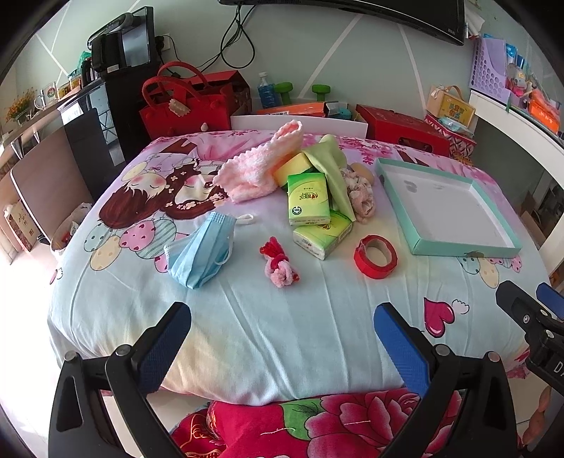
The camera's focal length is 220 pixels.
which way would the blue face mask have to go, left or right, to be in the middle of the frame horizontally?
Right.

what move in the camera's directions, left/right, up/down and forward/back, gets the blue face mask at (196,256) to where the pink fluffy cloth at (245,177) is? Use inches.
1.5 inches to the right, then 4.2 inches up, then 3.2 inches forward.

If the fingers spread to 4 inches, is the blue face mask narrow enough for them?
Yes.

